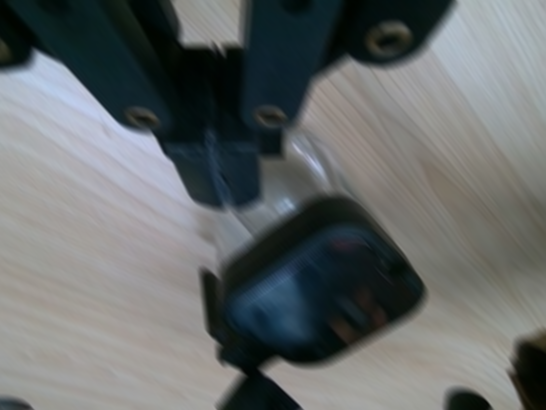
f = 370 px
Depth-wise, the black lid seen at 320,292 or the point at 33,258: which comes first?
black lid seen at 320,292
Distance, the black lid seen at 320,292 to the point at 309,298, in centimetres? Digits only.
0.5
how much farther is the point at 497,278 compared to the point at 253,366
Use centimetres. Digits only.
14.1
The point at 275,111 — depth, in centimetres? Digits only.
7.0
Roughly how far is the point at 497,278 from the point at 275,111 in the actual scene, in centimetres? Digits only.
31.7
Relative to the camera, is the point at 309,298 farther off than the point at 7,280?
No.
